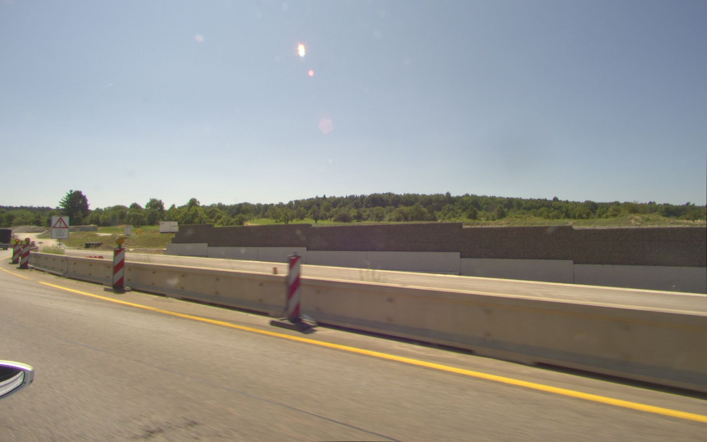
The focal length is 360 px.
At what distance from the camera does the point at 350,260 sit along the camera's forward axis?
4397 centimetres

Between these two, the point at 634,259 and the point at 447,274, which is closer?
the point at 634,259

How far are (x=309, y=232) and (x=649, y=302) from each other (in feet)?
116

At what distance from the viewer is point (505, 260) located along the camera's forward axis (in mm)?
34905

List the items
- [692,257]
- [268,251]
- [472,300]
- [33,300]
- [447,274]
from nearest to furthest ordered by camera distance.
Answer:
[33,300] < [472,300] < [692,257] < [447,274] < [268,251]

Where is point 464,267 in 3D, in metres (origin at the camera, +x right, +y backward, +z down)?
(11.30, -36.83, 3.90)

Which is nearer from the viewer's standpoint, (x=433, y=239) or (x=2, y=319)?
(x=2, y=319)

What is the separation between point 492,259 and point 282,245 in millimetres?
27637

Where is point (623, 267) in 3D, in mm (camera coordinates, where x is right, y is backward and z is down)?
(22488, -30140, 3230)

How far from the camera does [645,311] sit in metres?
16.9

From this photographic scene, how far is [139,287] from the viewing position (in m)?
10.4

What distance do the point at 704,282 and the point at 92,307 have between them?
38.0 meters

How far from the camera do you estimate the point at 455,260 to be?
1471 inches

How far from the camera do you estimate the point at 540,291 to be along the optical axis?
23519mm

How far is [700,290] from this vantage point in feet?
90.7

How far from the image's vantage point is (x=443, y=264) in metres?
38.0

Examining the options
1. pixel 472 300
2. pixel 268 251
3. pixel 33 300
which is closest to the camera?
pixel 33 300

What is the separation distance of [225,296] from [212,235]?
53435 millimetres

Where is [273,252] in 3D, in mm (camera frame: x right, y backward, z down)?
(-11287, -50517, 3259)

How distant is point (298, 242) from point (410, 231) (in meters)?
16.1

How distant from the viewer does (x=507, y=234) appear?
35.2 metres

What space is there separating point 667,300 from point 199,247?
57605 mm

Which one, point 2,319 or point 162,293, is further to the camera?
point 162,293
